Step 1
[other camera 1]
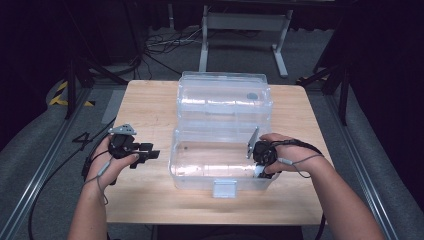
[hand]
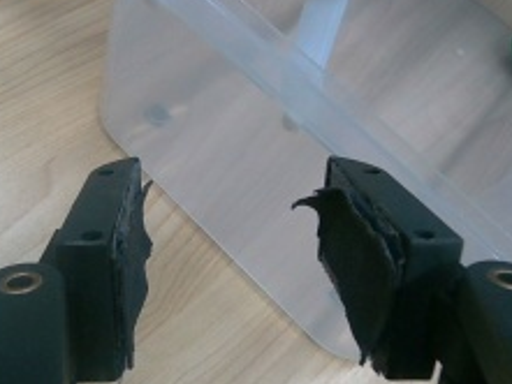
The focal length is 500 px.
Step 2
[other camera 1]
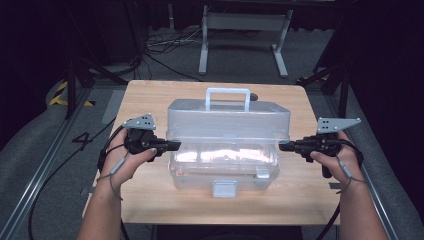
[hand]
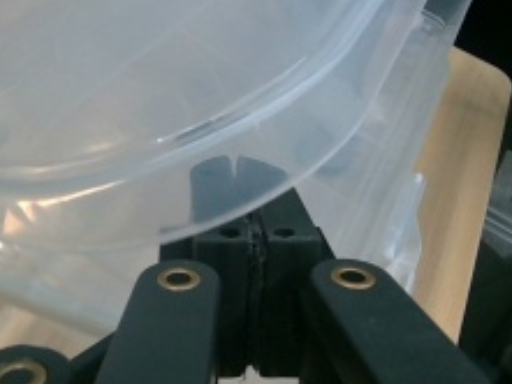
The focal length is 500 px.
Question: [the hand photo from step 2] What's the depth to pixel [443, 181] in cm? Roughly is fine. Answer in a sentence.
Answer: The z-distance from the camera to pixel [443, 181] is 43 cm.

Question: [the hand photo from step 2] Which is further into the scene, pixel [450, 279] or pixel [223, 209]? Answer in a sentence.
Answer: Between pixel [223, 209] and pixel [450, 279], the one that lies farther from the camera is pixel [450, 279].

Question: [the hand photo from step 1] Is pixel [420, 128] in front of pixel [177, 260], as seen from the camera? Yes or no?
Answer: No

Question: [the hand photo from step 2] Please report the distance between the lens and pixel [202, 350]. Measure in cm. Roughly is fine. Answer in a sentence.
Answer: The z-distance from the camera to pixel [202, 350] is 6 cm.

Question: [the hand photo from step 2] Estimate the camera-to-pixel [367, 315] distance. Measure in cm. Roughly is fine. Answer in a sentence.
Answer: The distance from the camera to pixel [367, 315] is 7 cm.

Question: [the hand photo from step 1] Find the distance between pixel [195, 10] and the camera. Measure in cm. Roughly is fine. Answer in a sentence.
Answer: Measured from the camera, pixel [195, 10] is 14 cm away.

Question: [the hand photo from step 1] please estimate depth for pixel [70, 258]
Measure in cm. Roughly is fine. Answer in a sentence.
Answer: The camera is separated from pixel [70, 258] by 8 cm.

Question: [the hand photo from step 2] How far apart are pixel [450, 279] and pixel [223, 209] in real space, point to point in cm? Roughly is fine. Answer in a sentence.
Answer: From pixel [450, 279] to pixel [223, 209] it is 31 cm.

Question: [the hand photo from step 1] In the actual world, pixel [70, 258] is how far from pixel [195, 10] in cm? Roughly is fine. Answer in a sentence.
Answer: Taking depth into account, pixel [70, 258] and pixel [195, 10] are 9 cm apart.

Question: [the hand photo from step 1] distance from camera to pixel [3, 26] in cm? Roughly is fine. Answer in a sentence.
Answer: Pixel [3, 26] lies at roughly 23 cm from the camera.

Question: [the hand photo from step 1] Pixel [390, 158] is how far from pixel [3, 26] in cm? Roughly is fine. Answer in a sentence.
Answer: The estimated distance from pixel [390, 158] to pixel [3, 26] is 20 cm.

